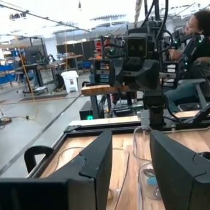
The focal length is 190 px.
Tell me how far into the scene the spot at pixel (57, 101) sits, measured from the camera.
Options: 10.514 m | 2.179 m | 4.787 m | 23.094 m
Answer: 4.787 m
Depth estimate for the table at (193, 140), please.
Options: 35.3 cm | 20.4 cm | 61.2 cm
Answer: 61.2 cm
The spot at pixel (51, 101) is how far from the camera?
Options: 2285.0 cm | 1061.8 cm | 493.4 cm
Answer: 493.4 cm
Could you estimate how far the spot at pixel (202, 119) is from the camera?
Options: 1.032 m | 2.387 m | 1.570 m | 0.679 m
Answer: 0.679 m
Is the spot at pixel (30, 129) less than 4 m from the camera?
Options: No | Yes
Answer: Yes
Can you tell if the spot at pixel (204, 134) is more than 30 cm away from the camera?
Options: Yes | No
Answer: Yes
